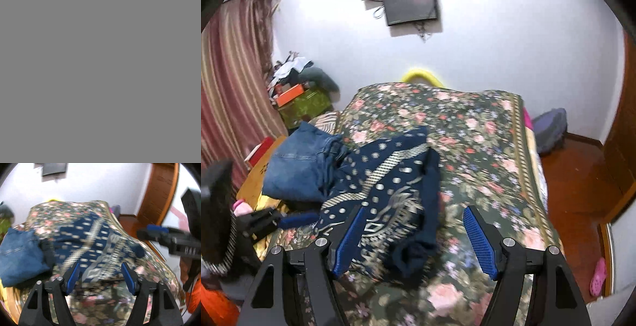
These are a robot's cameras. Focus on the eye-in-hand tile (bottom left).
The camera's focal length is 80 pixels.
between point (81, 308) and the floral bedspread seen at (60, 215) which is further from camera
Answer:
The floral bedspread seen at (60, 215).
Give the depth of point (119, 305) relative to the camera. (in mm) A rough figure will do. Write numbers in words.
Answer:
One hundred forty-nine millimetres.
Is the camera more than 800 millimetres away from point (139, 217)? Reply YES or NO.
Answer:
YES.
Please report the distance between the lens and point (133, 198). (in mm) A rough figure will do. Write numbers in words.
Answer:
One thousand six hundred thirty-five millimetres.
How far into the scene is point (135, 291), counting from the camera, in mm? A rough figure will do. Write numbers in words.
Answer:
Sixty millimetres.
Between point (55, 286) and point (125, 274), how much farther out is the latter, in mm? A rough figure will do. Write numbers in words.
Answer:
Thirty-five millimetres.
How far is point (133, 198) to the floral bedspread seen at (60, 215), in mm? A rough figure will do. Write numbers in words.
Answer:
One thousand nine hundred thirteen millimetres.
